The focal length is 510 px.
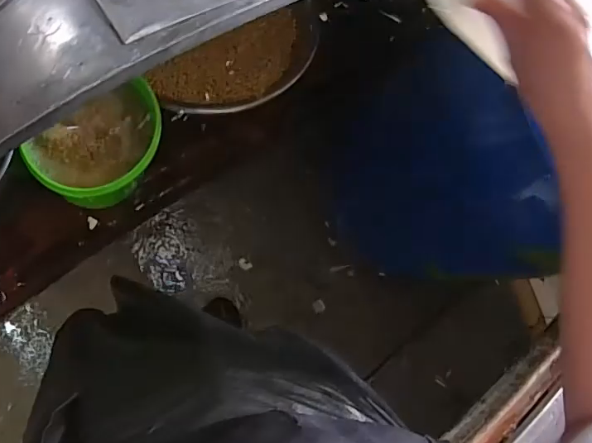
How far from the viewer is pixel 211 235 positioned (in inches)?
55.27

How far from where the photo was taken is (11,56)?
542 millimetres

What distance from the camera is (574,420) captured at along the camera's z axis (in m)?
0.353

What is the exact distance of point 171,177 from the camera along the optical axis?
1.335m

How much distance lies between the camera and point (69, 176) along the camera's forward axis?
93.7 cm

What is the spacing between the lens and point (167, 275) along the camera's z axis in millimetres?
1373

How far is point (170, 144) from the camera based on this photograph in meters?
1.336

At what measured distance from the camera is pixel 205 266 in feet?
4.625
